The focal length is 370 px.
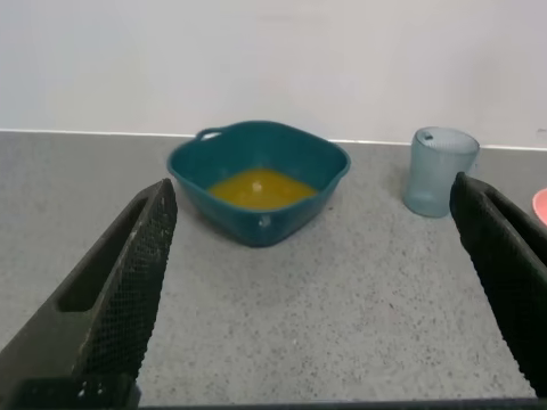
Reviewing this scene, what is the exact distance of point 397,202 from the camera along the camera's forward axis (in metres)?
0.56

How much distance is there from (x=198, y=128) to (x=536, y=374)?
701mm

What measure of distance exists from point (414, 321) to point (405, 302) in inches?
0.98

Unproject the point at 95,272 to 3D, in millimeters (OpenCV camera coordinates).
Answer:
(-40, 15, 83)

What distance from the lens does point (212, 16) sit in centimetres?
61.0

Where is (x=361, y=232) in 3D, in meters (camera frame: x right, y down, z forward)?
(0.120, 0.038, 0.494)

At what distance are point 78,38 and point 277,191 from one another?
0.44 meters

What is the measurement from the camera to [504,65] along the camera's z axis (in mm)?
621

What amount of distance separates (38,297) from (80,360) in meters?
0.41

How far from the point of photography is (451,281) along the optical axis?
0.42 meters

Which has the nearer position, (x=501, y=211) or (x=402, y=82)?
(x=501, y=211)

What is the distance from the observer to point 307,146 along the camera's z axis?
22.31 inches

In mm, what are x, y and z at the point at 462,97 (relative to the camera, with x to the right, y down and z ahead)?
(346, -197, 657)

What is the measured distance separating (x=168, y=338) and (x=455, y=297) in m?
0.31

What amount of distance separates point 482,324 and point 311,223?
23.3 cm

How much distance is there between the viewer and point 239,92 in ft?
2.23

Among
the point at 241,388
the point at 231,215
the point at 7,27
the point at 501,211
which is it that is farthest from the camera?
the point at 7,27

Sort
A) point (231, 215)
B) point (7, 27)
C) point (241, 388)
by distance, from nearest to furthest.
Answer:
point (241, 388) → point (231, 215) → point (7, 27)

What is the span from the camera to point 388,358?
344mm

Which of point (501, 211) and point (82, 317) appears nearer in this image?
point (82, 317)

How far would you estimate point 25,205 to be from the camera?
0.54 metres

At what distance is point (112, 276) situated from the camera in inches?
3.18

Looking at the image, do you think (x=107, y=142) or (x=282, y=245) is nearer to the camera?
(x=282, y=245)
